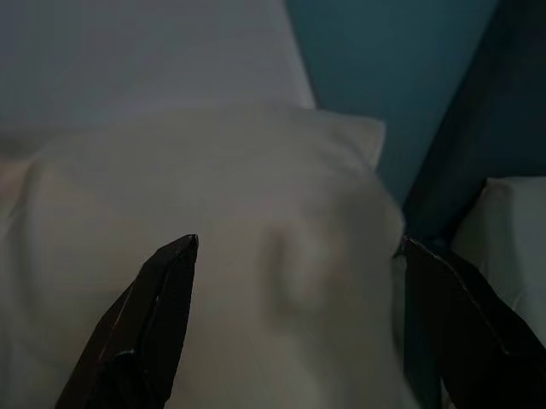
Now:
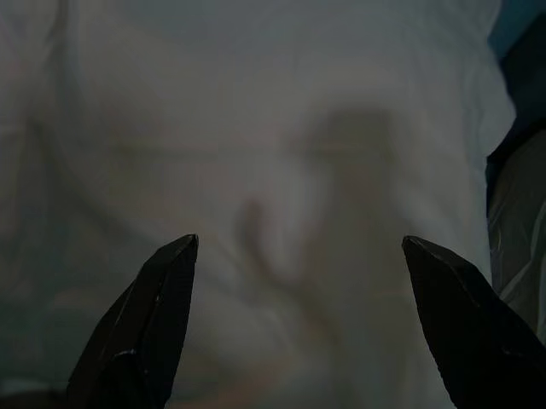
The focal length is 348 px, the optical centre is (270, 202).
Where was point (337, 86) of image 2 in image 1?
[236, 227]
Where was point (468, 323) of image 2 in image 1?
on the gripper
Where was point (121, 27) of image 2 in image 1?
[66, 199]
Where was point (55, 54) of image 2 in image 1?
[13, 227]
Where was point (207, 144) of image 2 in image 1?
hidden
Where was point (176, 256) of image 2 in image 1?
on the gripper
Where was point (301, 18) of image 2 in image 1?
[206, 176]
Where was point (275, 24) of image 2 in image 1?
[186, 183]
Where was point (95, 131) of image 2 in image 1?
[38, 288]
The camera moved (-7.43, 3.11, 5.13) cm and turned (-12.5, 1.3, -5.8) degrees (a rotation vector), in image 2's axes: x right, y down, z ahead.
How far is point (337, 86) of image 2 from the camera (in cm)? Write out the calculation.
Match in image 1: (236, 227)
Lens distortion: small
Corrected for the turn = (236, 227) rotated by (12.5, -1.3, 5.8) degrees = (229, 147)
Shift in x = 229 - 337 = -108 px
Pixels from centre = 229 - 270 = -41 px
Depth = (focal length * move right - pixels from centre * move ahead) / shift = (348 * (-7.43) - (-41) * 5.13) / (-108) = (-2585.64 - (-210.33)) / (-108) = -2375.31 / (-108) = 22.0 cm
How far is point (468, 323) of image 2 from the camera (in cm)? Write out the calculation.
Match in image 1: it moves with the camera, so can't triangulate
Estimated depth: about 7.7 cm
